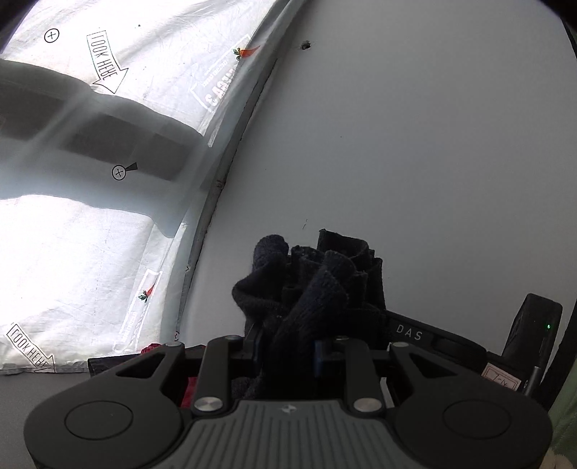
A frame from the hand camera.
Prompt: How far away from the viewer does the surface at (423, 366) sit?
A: 46 mm
B: 135 mm
C: 79 mm
Response: C: 79 mm

Prompt: Between the surface at (384, 57) and the surface at (423, 366), how far is it?
A: 274 mm
B: 538 mm
Response: B: 538 mm

Prompt: For this image, determine the depth of the surface at (406, 357).
A: 82 mm
B: 42 mm
Response: A: 82 mm

Prompt: Find how much deeper the surface at (181, 321) is than the surface at (409, 160) in this image.
A: 270 mm
B: 131 mm
Response: A: 270 mm

Prompt: In this picture, how far from the camera is the surface at (70, 206)?
A: 338 mm
B: 615 mm
C: 102 mm
D: 185 mm
Response: A: 338 mm

Prompt: What depth would a depth sensor at the camera report for the surface at (384, 57)?
A: 377 mm
B: 192 mm
Response: A: 377 mm

